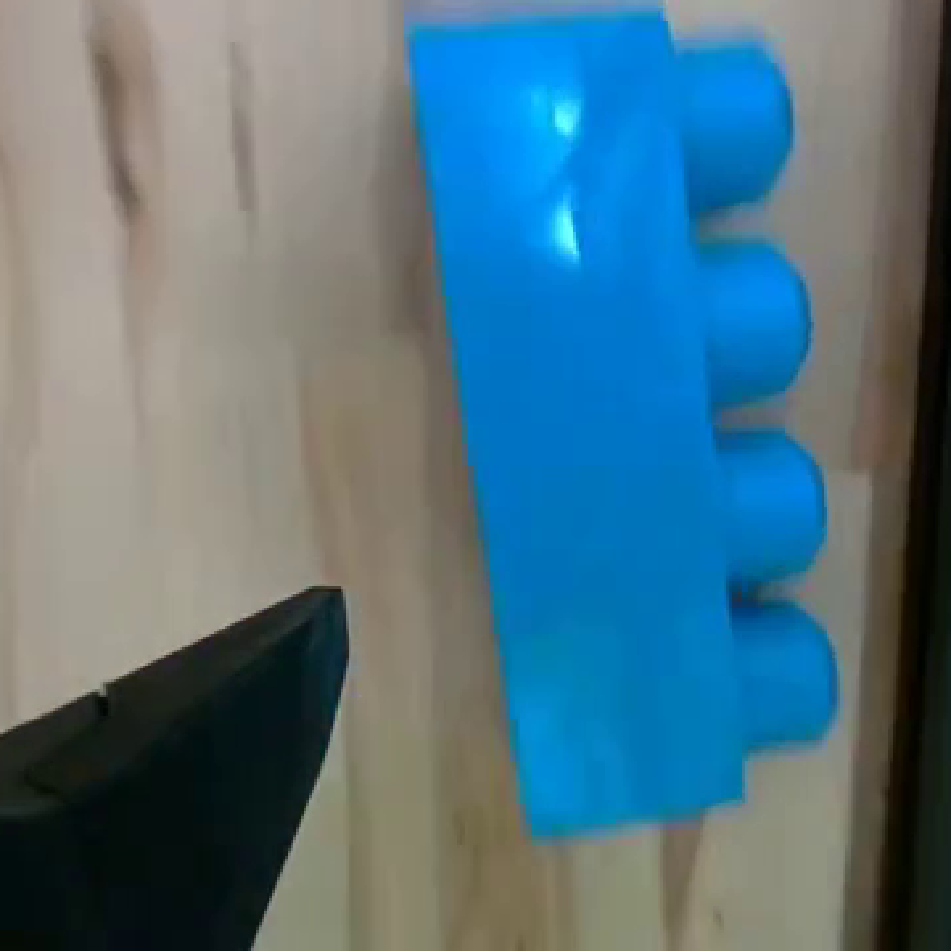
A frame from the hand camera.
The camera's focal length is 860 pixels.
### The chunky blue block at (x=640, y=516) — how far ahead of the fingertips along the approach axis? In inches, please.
1.3 inches

